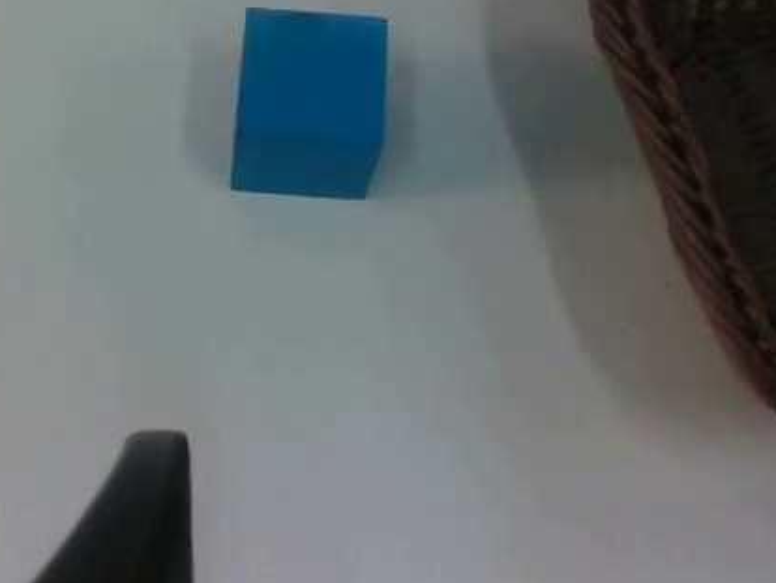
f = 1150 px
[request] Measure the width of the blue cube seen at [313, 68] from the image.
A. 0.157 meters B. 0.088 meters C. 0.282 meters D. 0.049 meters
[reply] D
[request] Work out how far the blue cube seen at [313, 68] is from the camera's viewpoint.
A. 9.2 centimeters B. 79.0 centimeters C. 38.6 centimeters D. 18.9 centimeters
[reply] C
